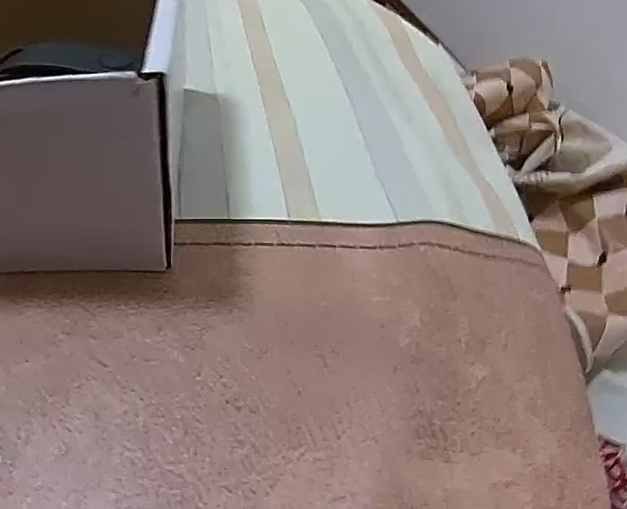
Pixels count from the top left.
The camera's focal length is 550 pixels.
When the pink cloth located at (351, 403) and the spot at (398, 289) are compared by camera distance, the farther is the spot at (398, 289).
The z-distance from the camera to the spot at (574, 76) is 83.0cm.
From the spot at (606, 203) to the pink cloth located at (351, 403) it is 59.7cm.
Along the camera's viewing axis, the spot at (0, 3) is 19.1cm out.
